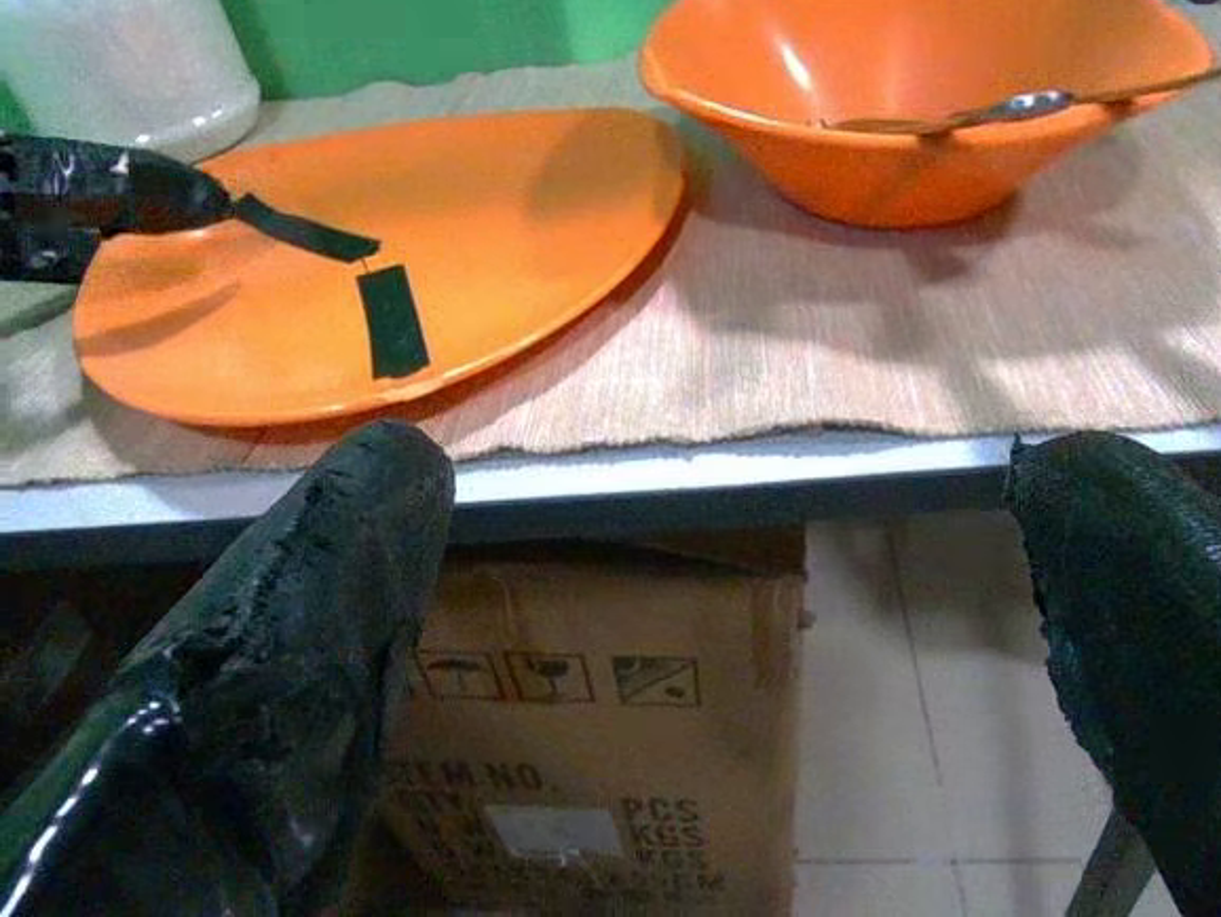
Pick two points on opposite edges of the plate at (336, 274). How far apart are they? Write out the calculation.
Real span ≈ 21.7 cm
Endpoints: (75, 319), (671, 218)
Span in the image = √((671 - 75)² + (319 - 218)²) = 604 px
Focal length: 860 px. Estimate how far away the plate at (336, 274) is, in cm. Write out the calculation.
Distance = focal length · real span / span in the image = 860 · 21.7 / 604 = 30.9 cm
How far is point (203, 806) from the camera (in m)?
0.059
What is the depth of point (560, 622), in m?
0.475
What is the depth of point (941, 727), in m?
0.842
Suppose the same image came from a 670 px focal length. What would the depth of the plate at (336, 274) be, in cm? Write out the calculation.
Distance = focal length · real span / span in the image = 670 · 21.7 / 604 = 24.1 cm
